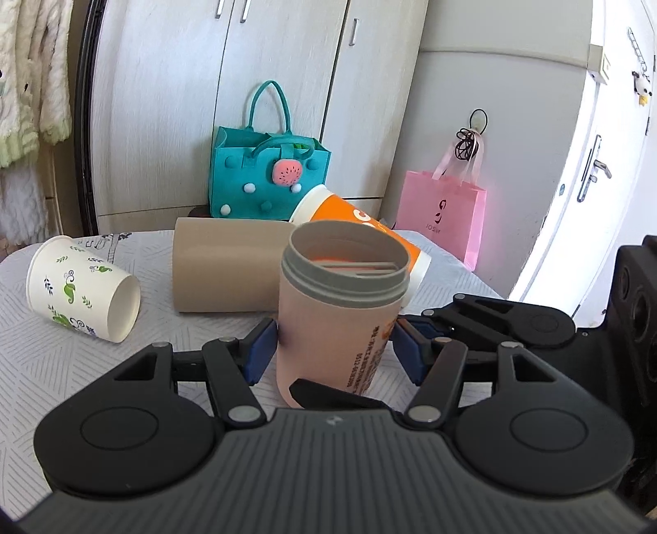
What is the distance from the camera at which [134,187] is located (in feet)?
2.297

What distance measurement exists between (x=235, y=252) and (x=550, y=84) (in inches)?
34.16

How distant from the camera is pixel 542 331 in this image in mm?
136

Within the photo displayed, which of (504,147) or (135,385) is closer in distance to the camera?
(135,385)

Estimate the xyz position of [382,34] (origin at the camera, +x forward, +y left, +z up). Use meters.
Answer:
(0.837, -0.171, 0.743)

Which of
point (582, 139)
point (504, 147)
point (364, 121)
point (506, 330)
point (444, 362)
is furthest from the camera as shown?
point (364, 121)

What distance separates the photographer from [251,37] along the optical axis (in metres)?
0.658

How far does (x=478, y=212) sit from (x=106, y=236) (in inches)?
33.17

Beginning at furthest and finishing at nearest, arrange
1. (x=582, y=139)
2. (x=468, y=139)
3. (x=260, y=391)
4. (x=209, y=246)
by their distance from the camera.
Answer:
(x=468, y=139) > (x=582, y=139) > (x=209, y=246) > (x=260, y=391)

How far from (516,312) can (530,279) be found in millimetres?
786

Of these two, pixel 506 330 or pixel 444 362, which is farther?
pixel 506 330

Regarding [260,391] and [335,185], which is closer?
[260,391]

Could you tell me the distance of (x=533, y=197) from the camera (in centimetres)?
68.2

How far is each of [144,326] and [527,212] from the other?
0.858 meters

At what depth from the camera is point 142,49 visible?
0.525 m

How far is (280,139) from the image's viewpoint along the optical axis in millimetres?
537

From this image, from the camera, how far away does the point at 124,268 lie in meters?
0.250

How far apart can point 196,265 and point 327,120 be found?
847mm

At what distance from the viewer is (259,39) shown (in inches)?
26.42

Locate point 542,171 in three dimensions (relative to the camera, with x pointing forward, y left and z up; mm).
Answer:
(649, -554, 214)

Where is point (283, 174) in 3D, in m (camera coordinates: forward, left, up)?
(0.680, 0.110, 0.180)

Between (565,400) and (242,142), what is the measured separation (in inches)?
32.29

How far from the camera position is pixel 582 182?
64.5 cm
